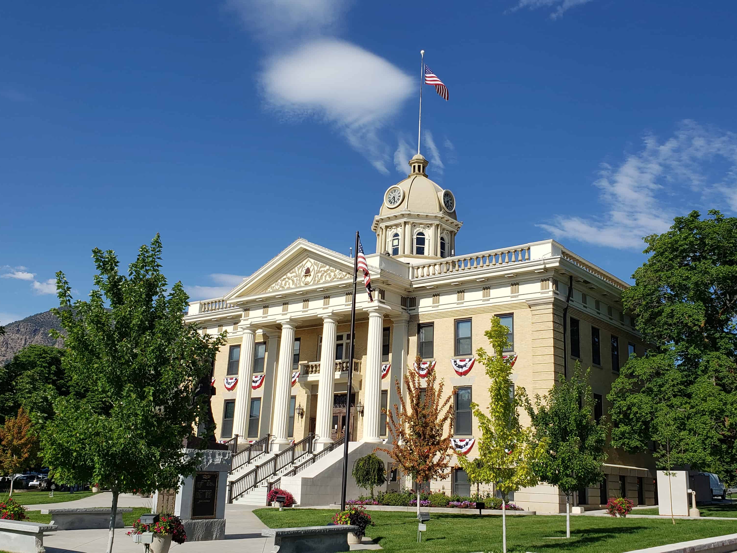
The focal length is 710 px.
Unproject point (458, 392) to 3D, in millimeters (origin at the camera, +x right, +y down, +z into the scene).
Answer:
(4512, 5797, 35245)

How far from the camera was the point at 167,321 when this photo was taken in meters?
15.1

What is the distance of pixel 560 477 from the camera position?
2087 centimetres

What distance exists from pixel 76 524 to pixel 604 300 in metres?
27.5

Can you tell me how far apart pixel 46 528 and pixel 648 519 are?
1970 cm

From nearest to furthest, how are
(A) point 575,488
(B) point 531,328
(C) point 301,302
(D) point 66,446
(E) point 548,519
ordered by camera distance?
1. (D) point 66,446
2. (A) point 575,488
3. (E) point 548,519
4. (B) point 531,328
5. (C) point 301,302

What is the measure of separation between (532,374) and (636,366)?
4993 mm

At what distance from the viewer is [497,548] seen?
17.2 m

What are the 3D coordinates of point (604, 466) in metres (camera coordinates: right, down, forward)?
(11.22, 9.02, 33.24)

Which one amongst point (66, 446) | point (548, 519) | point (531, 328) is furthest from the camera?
point (531, 328)

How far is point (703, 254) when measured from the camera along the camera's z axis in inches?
1302

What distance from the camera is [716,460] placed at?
2842 cm

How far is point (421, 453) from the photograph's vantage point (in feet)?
90.3

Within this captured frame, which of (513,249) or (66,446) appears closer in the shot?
(66,446)

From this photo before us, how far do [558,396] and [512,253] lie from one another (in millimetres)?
13895

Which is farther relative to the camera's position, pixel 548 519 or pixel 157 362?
pixel 548 519

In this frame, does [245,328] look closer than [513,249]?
No

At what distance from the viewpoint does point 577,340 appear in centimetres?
3474

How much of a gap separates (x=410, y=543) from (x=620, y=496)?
64.0 ft

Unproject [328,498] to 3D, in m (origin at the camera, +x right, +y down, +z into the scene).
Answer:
(-1.78, 9.95, 31.98)

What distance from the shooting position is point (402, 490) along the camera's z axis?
3452 centimetres

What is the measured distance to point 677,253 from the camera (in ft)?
109

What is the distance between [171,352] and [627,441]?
81.5ft
